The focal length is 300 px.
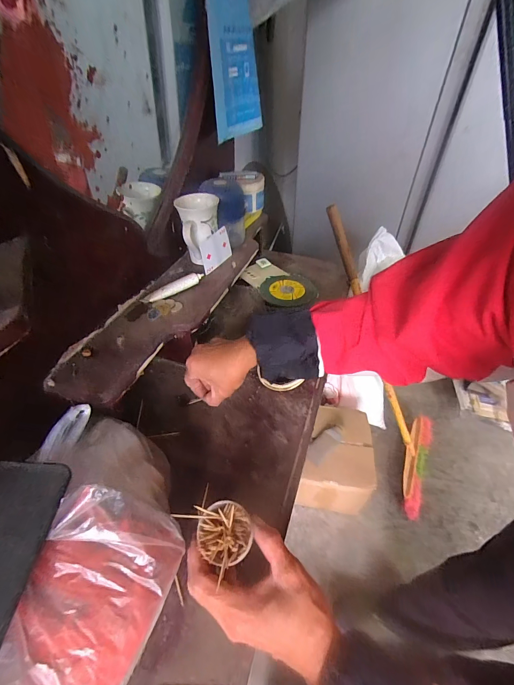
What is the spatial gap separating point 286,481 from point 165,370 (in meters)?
0.269

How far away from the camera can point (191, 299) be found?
0.492 meters

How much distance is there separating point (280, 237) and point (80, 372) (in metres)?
1.657

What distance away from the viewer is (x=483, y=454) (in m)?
1.178

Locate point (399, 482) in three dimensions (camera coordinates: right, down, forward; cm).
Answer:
(50.3, 49.6, 106.9)

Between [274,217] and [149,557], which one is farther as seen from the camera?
[274,217]

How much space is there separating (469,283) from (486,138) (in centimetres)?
117.1

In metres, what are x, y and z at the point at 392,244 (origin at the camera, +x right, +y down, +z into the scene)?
(0.449, -0.323, 1.002)

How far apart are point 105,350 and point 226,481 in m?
0.235

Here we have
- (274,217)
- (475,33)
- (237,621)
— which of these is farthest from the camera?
(274,217)

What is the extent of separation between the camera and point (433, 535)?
978mm

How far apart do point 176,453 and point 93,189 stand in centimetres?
36.2

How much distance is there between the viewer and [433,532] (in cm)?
98.8

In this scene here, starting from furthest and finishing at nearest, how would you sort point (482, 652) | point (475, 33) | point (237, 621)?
point (475, 33) → point (482, 652) → point (237, 621)

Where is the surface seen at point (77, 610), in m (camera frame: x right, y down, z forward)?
(-0.132, 0.197, 0.223)

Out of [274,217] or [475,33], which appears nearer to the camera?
[475,33]

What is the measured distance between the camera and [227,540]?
275 mm

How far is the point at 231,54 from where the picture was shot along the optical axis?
56.2cm

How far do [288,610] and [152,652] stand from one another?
140 millimetres

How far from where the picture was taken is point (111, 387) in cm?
36.3

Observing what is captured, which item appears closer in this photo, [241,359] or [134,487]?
[134,487]

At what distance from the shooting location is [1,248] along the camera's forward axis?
11.14 inches

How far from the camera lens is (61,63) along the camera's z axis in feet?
1.011
